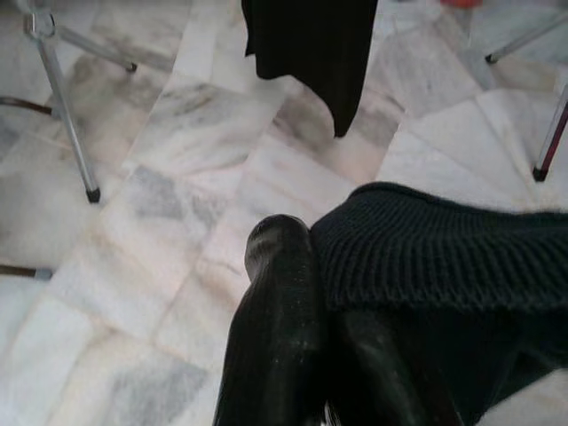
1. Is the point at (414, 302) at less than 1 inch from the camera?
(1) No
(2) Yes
1
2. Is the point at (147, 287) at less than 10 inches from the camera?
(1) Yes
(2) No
2
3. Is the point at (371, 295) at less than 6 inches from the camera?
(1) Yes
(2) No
1
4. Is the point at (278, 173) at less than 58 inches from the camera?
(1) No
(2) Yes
2
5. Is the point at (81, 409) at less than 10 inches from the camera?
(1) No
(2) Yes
1
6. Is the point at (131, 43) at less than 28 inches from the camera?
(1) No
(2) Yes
1
